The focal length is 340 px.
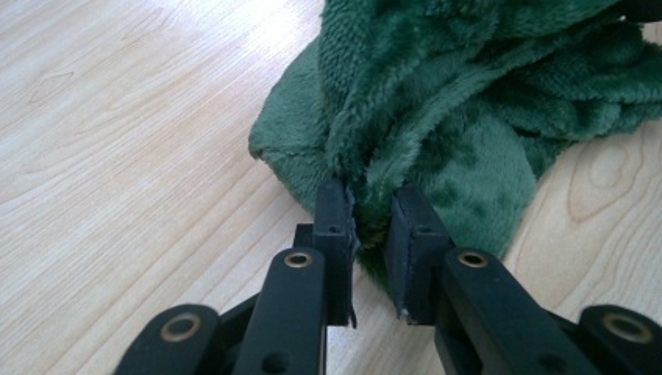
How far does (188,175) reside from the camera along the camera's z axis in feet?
0.559

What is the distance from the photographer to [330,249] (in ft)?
0.249

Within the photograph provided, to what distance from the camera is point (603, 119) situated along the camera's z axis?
0.131m

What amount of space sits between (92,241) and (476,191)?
169 millimetres

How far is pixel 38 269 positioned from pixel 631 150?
27.2 cm

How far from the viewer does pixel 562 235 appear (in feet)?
0.437

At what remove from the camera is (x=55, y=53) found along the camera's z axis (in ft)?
0.751

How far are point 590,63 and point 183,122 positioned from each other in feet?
0.623

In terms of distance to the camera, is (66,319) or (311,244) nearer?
(311,244)

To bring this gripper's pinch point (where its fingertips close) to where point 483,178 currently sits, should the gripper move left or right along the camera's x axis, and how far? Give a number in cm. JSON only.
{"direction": "right", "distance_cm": 3.4}

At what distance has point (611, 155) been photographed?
0.478ft

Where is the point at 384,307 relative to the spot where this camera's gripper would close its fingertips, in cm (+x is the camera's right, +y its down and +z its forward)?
(1.1, 3.8, 1.7)

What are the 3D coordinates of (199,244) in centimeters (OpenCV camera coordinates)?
(-6.0, 2.6, 15.3)

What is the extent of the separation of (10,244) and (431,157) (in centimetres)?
20.1

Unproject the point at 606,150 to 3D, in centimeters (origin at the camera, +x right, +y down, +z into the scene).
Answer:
(12.0, -1.6, 14.7)

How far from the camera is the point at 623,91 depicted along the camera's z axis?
4.95 inches

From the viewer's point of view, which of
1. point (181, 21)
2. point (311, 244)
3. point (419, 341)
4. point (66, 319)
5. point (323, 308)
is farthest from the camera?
point (181, 21)

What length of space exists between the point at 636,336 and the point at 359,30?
0.086 meters

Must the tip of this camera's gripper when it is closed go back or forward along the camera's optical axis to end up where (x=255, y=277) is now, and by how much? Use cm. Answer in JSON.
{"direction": "forward", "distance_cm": 2.9}

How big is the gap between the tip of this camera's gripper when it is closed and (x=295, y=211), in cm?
4.8

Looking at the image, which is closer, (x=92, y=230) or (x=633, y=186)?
(x=633, y=186)

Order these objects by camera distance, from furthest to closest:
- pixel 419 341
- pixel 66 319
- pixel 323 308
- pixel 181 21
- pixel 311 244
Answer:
pixel 181 21 → pixel 66 319 → pixel 419 341 → pixel 311 244 → pixel 323 308

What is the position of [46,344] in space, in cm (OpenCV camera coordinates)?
(-11.9, 6.5, 14.1)

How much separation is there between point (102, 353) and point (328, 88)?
13.8 cm

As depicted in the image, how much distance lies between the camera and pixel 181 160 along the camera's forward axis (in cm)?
17.5

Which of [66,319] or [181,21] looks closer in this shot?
[66,319]

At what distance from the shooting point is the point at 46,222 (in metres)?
0.168
